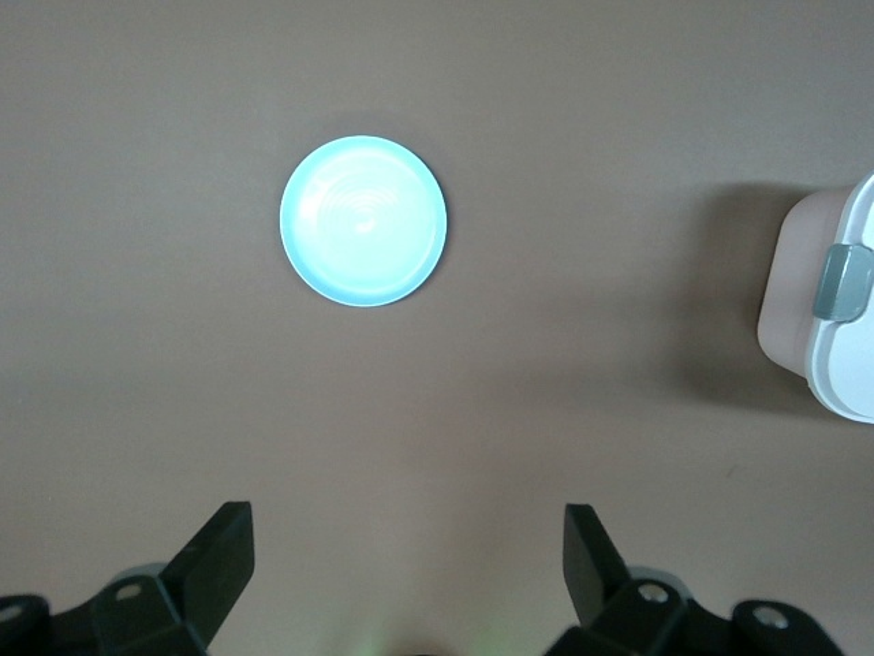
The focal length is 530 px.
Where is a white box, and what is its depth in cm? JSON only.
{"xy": [841, 316], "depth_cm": 45.0}
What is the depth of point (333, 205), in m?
0.592
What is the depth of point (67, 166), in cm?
60.1
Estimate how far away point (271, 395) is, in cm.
64.3
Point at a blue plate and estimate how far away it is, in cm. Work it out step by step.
Location: (362, 219)
Edge pixels: (363, 135), (363, 306)
Apparent size = 306 - 135 = 171 px
Actual size ≈ 18.6 cm
Distance from the camera = focal length × actual size / apparent size = 530 × 18.6 / 171 = 57.6 cm
